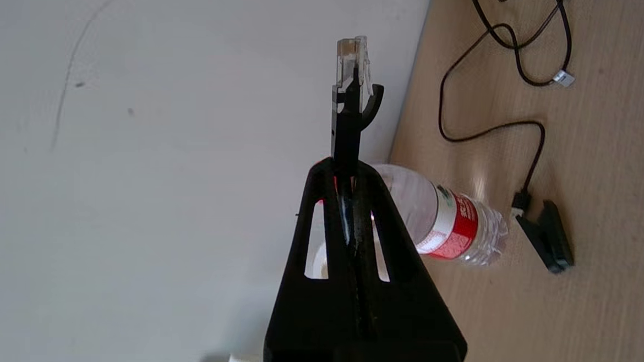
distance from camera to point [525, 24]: 41.5 centimeters
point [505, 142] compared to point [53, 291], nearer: point [53, 291]
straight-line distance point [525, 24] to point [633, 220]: 24.6 centimeters
